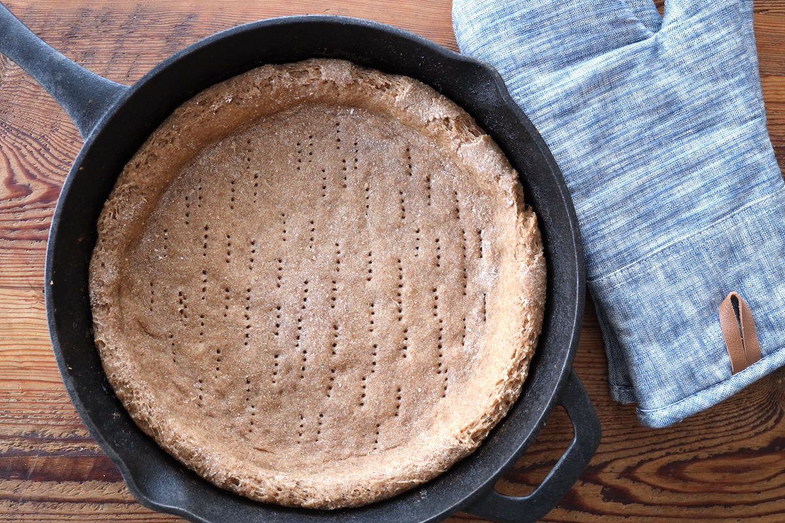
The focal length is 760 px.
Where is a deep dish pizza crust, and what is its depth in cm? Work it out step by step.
Position in the image: (316, 286)
Edge pixels: (93, 304), (542, 263)
Span in pixels = sqrt((542 - 93)^2 + (304 - 263)^2) = 451 px
Physical span ≈ 25.3 cm
Depth = focal length * physical span / span in pixels = 760 * 25.3 / 451 = 42.6 cm
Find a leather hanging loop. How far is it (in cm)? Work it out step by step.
Position in the image: (738, 333)
Edge pixels: (731, 292), (746, 368)
Span in pixels = sqrt((746 - 731)^2 + (368 - 292)^2) = 77 px
Physical span ≈ 4.2 cm
Depth = focal length * physical span / span in pixels = 760 * 4.2 / 77 = 41.5 cm
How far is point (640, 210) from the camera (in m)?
0.42
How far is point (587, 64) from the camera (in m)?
0.42
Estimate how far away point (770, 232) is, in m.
0.42
